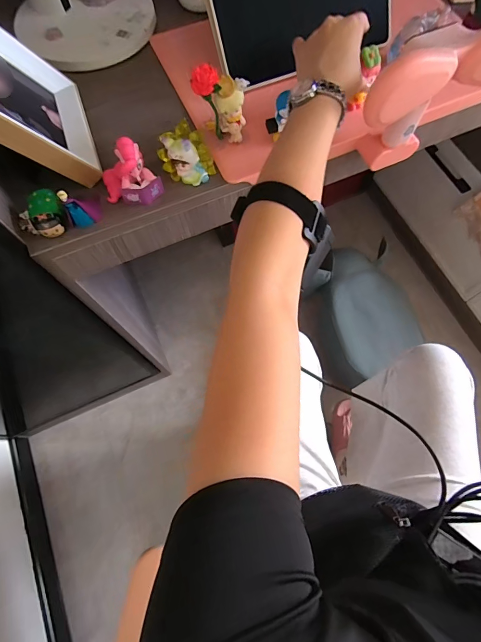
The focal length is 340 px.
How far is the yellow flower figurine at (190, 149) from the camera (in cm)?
42.4
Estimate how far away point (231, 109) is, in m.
0.412
